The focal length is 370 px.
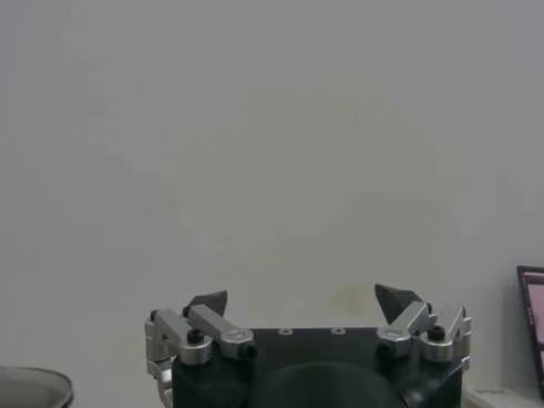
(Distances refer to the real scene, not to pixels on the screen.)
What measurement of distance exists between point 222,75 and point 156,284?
423mm

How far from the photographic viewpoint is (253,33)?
0.740m

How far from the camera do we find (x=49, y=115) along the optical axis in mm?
708

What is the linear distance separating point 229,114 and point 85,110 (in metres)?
0.271

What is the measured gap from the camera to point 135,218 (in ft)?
2.336

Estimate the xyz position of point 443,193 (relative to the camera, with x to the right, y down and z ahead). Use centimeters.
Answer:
(36.4, -2.2, 76.1)

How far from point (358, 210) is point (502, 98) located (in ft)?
1.366

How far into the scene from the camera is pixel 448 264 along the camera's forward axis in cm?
75.0

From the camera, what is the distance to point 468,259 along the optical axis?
2.475ft

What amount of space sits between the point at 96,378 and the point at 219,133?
507mm

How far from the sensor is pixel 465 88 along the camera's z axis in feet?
2.556

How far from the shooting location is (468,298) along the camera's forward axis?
747 millimetres

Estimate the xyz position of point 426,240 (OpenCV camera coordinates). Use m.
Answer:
(0.321, 0.075, 0.750)

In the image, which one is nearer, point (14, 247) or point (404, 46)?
point (14, 247)

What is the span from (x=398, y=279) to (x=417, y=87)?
0.407 m

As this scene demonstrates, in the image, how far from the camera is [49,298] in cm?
68.1

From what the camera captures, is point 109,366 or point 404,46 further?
point 404,46

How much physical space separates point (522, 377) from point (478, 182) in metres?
0.418

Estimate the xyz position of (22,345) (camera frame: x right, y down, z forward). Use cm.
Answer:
(-44.4, 25.2, 66.7)

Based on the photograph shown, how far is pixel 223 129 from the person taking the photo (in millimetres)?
728
